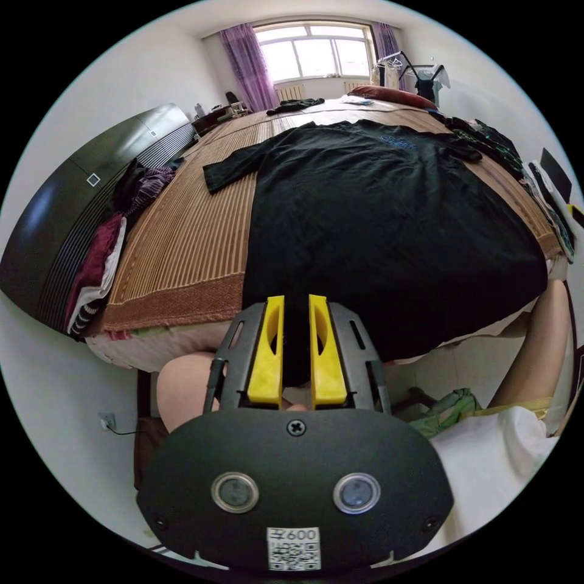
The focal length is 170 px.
camera range to the surface at (331, 431) ... 4.5 centimetres
the surface at (312, 235) depth (from camera) ... 23.6 centimetres
the surface at (348, 186) depth value ... 27.0 centimetres
more distant of the surface at (323, 227) / the surface at (383, 283) ... the surface at (323, 227)
sensor-to-surface at (404, 159) distance ... 29.1 centimetres
